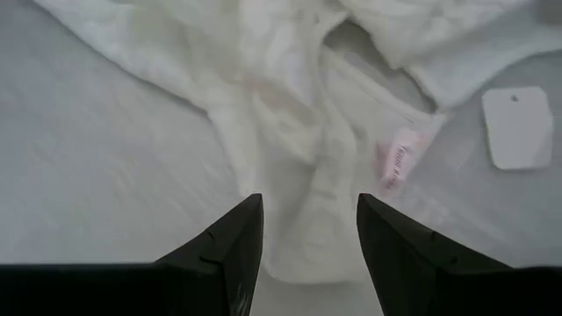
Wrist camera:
| sideways and up-down fingertip shift to the white tag near 515,127 (inches) | right: 5.1 and up: 0.6 |
| the white tag near 515,127 along-axis offset from the jaw tips (inches) | 2.7 |
| sideways offset of the pink label near 397,164 from fingertips (inches) | right: 2.3 |
